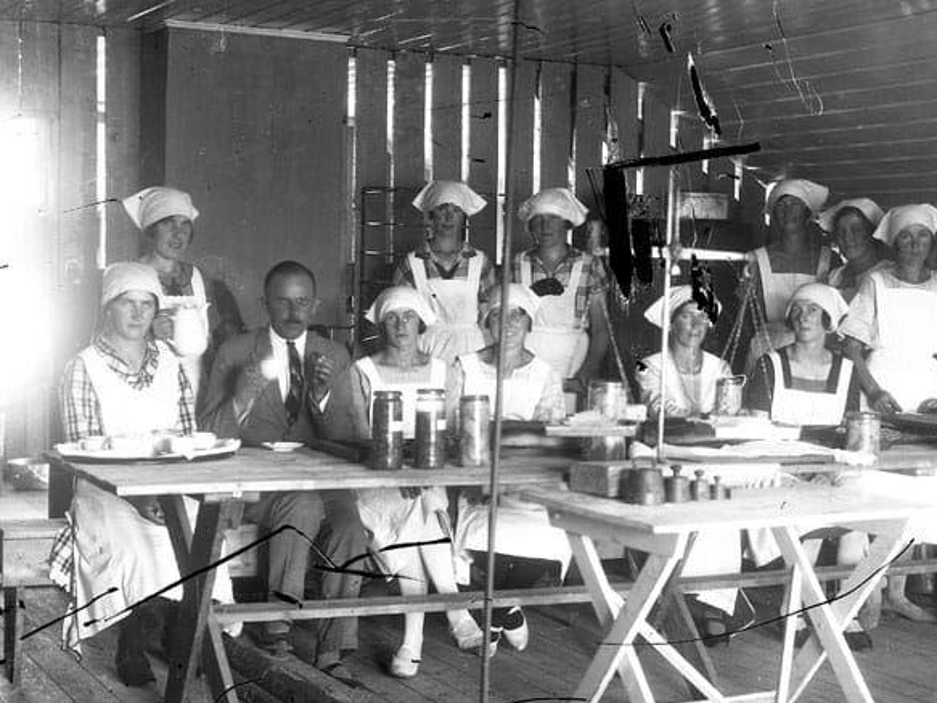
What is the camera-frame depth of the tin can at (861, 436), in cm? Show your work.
Edges: (865, 412), (866, 453)
Real span across the view ≈ 13.2 cm
Span in pixels = √((866 - 865)² + (453 - 412)²) = 41 px
Focal length ≈ 1520 px
Depth = focal length · real span / span in pixels = 1520 · 13.2 / 41 = 489.4 cm
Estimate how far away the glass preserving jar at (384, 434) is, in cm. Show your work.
Edges: (388, 390), (385, 470)
Real span across the view ≈ 23.1 cm
Span in pixels = √((388 - 385)² + (470 - 390)²) = 80 px
Depth = focal length · real span / span in pixels = 1520 · 23.1 / 80 = 438.9 cm
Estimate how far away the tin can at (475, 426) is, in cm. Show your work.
Edges: (475, 394), (475, 466)
Real span across the view ≈ 21.7 cm
Span in pixels = 466 - 394 = 72 px
Depth = focal length · real span / span in pixels = 1520 · 21.7 / 72 = 458.1 cm
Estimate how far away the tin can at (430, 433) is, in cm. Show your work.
Edges: (431, 388), (429, 469)
Real span across the view ≈ 23.7 cm
Span in pixels = √((431 - 429)² + (469 - 388)²) = 81 px
Depth = focal length · real span / span in pixels = 1520 · 23.7 / 81 = 444.7 cm
